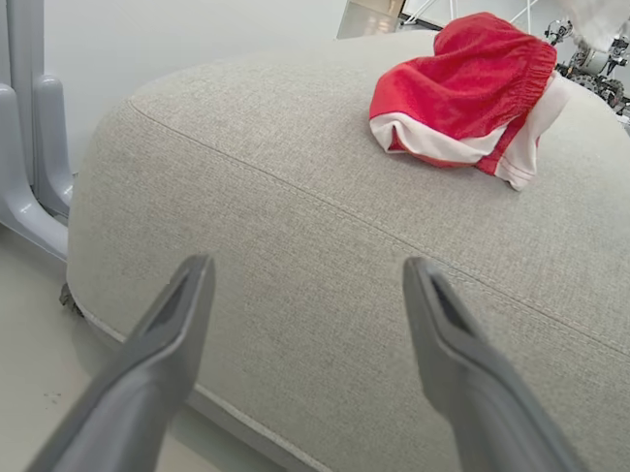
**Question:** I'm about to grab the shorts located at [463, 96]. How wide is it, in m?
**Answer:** approximately 0.124 meters

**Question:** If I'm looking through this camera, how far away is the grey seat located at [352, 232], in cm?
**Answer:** approximately 33.2 centimeters

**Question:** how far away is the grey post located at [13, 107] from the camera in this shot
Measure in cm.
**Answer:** approximately 57.2 centimeters

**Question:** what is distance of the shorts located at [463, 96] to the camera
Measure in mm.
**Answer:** approximately 348 millimeters

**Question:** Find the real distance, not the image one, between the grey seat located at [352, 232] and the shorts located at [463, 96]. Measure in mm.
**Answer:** approximately 131 millimeters

